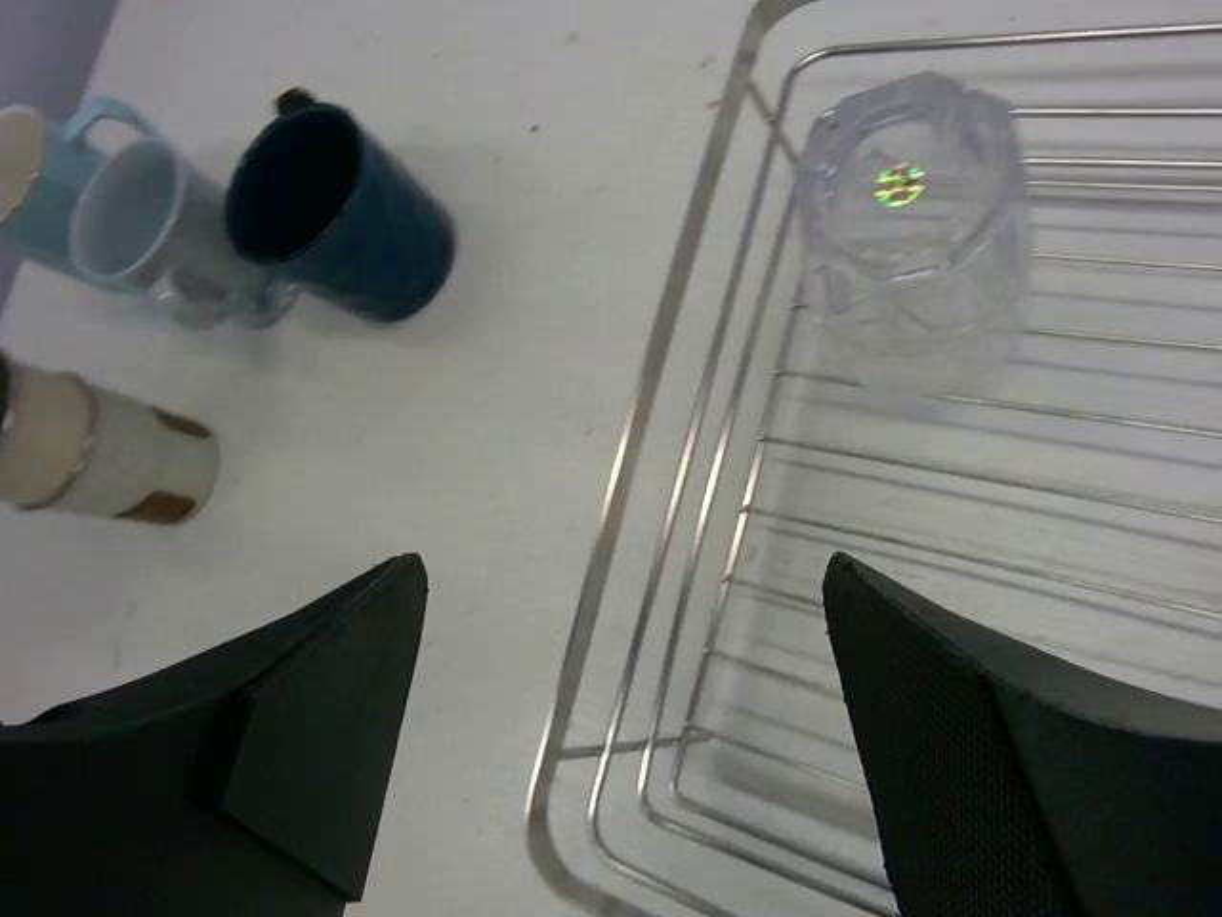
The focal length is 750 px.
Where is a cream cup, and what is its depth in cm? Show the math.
Pixel: (94, 453)
Edge pixels: (101, 516), (112, 392)
Span in pixels = √((112 − 101)² + (516 − 392)²) = 124 px
Real span ≈ 6.9 cm
Distance from the camera = focal length × real span / span in pixels = 750 × 6.9 / 124 = 41.7 cm
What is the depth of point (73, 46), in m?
0.647
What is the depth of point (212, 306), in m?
0.413
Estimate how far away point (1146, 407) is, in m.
0.280
